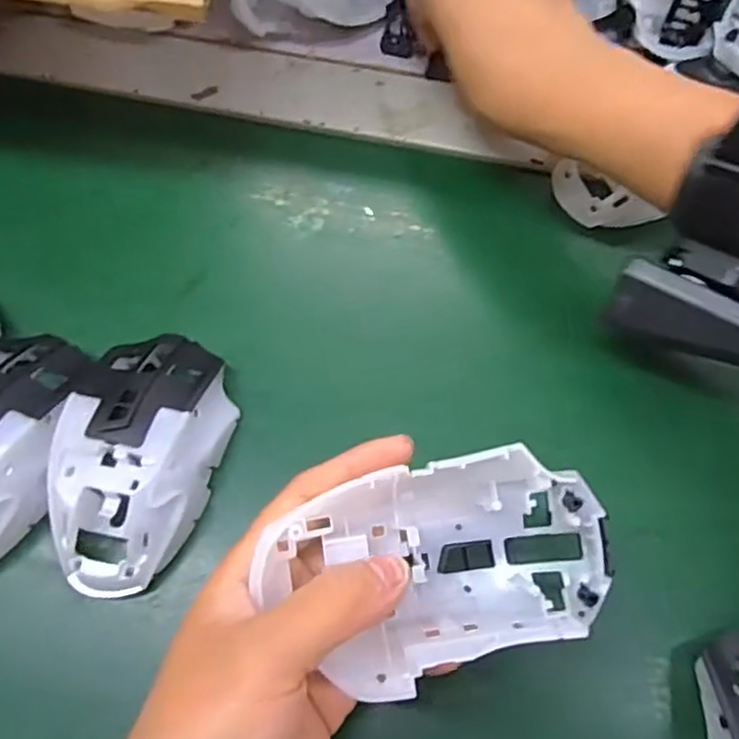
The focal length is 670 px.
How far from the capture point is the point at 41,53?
419mm

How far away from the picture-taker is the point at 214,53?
0.414 m

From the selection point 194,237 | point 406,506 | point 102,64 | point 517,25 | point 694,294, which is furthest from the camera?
point 102,64

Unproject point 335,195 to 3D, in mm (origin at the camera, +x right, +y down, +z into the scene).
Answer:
(-19, -96, 373)

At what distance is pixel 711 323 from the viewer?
26.6cm

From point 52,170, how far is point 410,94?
0.678 feet

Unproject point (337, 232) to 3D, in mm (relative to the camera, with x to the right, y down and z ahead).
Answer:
(-17, -74, 365)

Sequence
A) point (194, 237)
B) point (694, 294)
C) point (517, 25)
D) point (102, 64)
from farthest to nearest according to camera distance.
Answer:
point (102, 64), point (194, 237), point (517, 25), point (694, 294)

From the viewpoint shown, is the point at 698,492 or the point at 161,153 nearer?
the point at 698,492

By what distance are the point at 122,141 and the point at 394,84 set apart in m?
0.160

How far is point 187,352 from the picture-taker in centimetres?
31.2

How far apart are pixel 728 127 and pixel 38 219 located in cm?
33.3

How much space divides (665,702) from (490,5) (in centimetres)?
30.7

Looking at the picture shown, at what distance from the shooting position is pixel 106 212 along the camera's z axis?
369 millimetres

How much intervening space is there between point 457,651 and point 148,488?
0.140 metres

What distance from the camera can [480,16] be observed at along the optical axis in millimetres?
309

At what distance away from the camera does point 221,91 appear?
400 mm

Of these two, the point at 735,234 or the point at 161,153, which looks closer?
the point at 735,234

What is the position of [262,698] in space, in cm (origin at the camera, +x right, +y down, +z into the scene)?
(-2.8, 8.6, 17.3)

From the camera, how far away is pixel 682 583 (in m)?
0.274

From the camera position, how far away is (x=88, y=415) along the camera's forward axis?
28.1 centimetres

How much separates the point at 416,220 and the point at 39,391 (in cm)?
20.5

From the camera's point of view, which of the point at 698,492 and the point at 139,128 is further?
the point at 139,128
